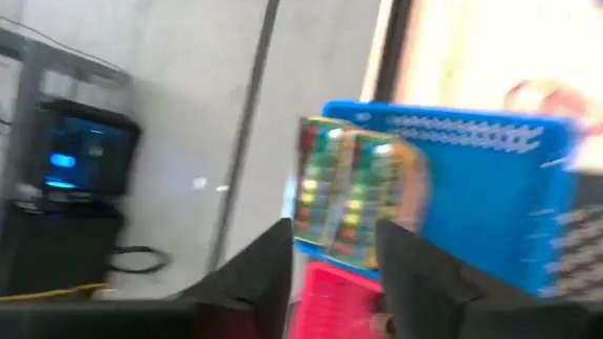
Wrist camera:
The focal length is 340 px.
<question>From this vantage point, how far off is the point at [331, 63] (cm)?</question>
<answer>I'd say 148.9 centimetres.</answer>
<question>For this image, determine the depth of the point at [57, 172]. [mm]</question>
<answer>Maybe 1953 millimetres.</answer>
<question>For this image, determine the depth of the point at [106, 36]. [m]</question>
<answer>2.613 metres or so.</answer>
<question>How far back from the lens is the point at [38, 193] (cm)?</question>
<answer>Estimated at 191.6 centimetres.</answer>
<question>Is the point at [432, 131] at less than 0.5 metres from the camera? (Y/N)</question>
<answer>Y</answer>
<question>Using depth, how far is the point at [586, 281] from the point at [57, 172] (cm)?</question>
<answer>The distance is about 236.3 centimetres.</answer>
